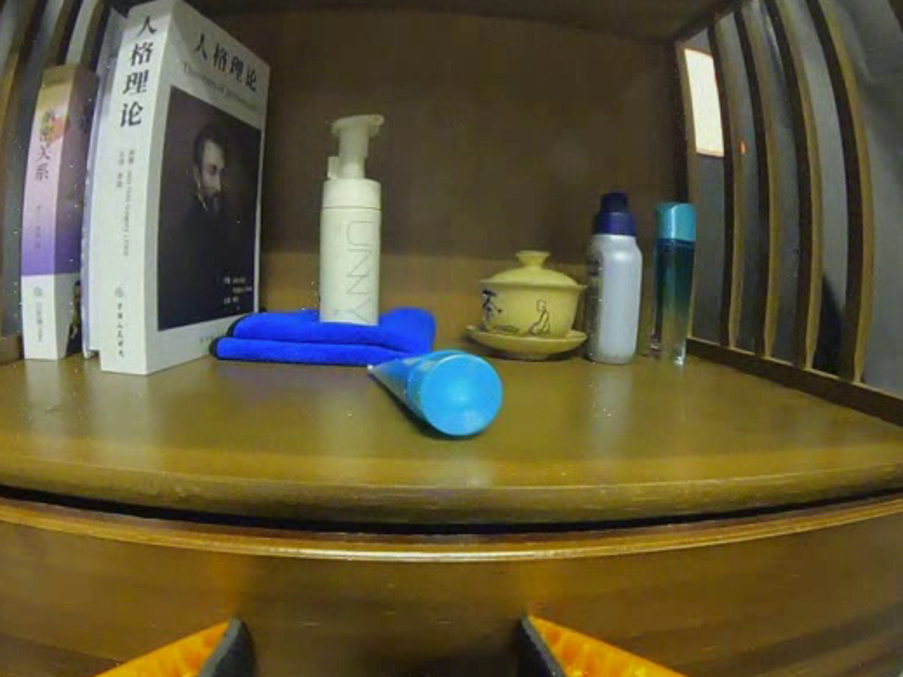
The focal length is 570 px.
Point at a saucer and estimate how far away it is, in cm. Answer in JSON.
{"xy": [528, 348], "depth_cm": 37.7}
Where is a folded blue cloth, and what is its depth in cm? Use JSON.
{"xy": [319, 336], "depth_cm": 35.6}
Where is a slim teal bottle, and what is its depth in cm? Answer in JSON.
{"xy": [674, 279], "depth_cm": 39.2}
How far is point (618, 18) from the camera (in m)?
0.382
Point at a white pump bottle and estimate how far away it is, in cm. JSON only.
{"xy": [350, 227], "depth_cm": 37.7}
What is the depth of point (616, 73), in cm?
43.6
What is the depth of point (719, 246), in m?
0.415
